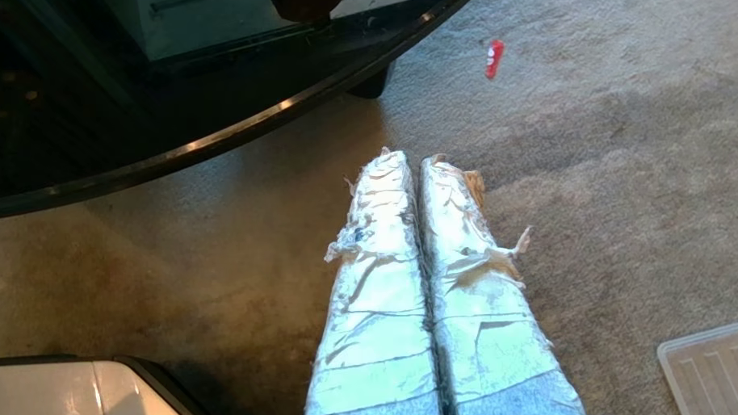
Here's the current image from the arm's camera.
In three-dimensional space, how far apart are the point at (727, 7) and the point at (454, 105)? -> 0.460m
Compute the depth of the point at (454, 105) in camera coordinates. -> 0.753m
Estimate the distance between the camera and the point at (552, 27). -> 0.788m
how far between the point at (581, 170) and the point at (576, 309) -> 0.192m
